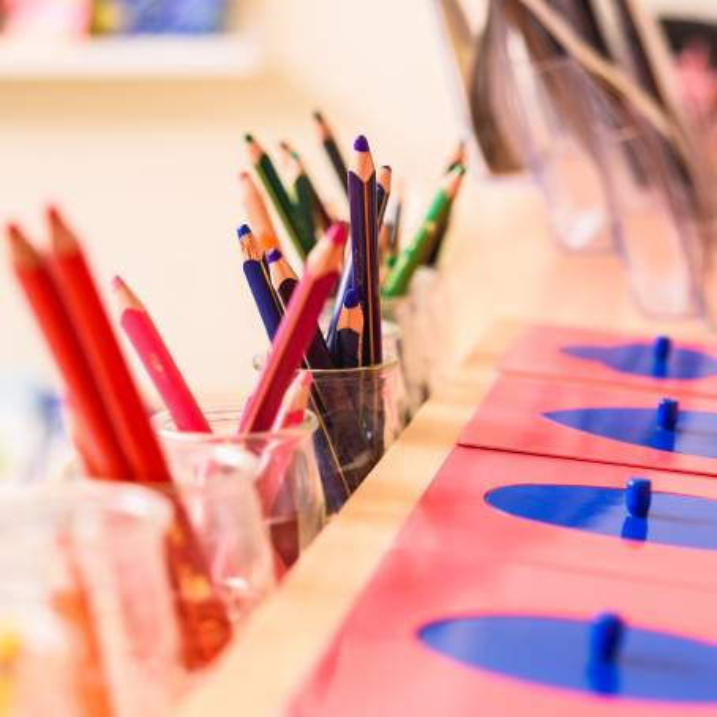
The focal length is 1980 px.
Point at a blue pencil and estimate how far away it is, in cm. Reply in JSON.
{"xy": [365, 247], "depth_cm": 81.4}
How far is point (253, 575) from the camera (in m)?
0.70
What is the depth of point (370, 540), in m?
0.75
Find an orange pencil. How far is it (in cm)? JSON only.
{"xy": [67, 360], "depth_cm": 64.6}
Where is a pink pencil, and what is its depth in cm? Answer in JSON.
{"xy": [296, 330], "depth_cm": 71.8}
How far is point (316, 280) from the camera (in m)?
0.70
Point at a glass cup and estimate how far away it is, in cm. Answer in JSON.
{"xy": [654, 220], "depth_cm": 145.4}
